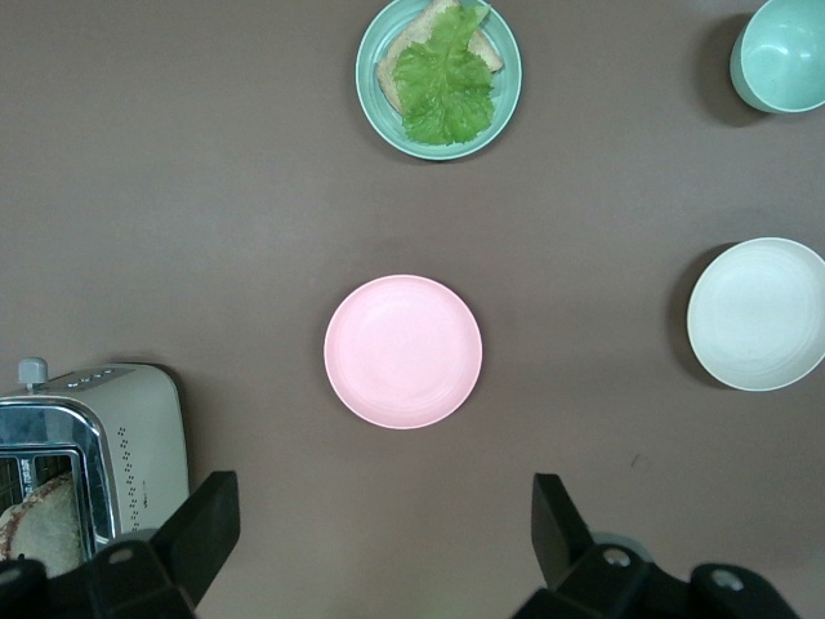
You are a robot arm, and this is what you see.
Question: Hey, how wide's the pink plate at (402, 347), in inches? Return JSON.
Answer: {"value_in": 7.8}

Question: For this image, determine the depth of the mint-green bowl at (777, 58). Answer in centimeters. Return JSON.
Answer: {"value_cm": 59.8}

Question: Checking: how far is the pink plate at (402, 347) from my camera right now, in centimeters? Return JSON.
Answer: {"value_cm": 65.1}

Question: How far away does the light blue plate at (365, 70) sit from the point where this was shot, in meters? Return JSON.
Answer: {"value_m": 0.596}

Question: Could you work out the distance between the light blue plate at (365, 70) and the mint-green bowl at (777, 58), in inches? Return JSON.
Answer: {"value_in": 19.6}

